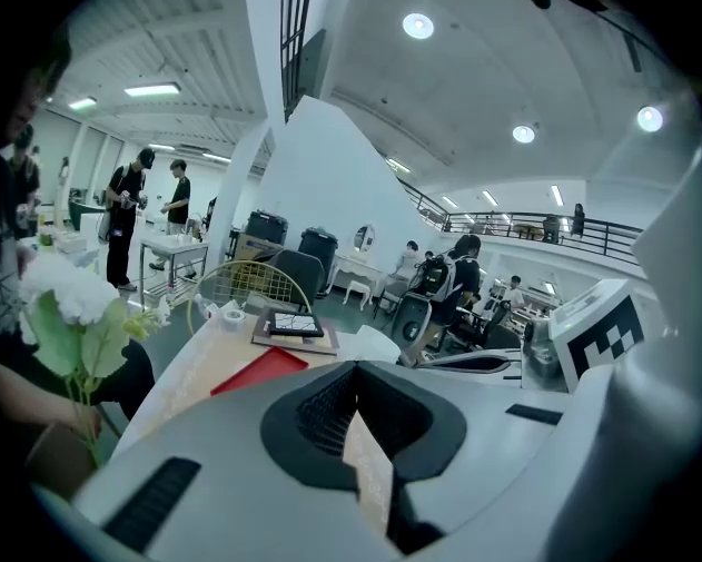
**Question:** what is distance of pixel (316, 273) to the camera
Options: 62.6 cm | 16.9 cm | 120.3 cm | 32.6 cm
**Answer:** 120.3 cm

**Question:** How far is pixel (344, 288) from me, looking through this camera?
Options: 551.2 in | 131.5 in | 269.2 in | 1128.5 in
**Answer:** 131.5 in

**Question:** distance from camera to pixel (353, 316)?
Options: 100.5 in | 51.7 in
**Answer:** 100.5 in

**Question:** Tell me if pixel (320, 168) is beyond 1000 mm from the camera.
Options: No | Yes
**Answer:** Yes

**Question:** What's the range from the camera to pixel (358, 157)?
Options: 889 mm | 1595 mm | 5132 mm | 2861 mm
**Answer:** 2861 mm

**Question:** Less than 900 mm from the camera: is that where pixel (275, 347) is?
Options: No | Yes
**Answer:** Yes

